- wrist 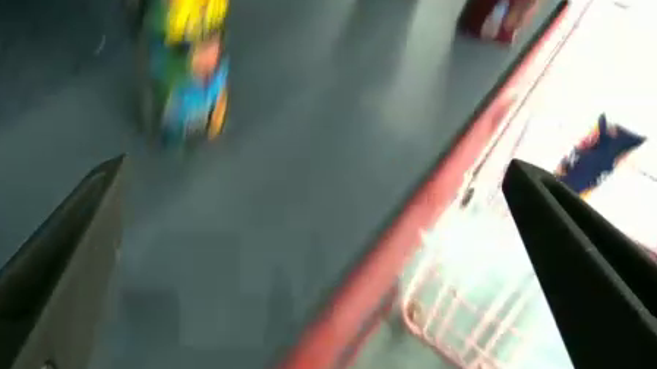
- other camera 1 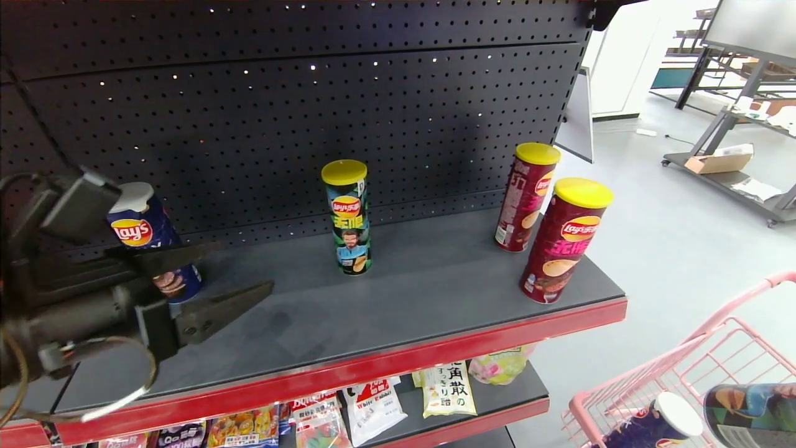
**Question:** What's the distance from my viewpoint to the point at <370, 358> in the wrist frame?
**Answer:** 119.5 cm.

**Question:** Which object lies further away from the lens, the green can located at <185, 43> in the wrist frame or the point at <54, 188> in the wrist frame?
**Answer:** The point at <54, 188> in the wrist frame.

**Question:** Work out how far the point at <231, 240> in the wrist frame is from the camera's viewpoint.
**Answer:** 34.0 cm.

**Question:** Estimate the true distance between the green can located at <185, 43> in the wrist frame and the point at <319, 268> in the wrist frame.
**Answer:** 17.7 cm.

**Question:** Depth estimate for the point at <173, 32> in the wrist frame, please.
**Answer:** 28.3 cm.

